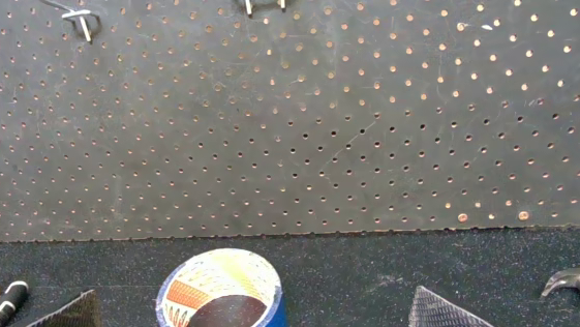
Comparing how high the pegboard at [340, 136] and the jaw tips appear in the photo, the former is higher.
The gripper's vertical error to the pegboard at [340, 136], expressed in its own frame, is 1.1 inches down.
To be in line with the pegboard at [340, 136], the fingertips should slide 2.8 inches to the right.
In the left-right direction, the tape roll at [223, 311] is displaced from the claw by 1.2 inches to the left.
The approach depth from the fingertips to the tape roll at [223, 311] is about 5.1 inches.
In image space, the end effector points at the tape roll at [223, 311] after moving down.
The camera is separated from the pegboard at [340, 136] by 12.0 inches.
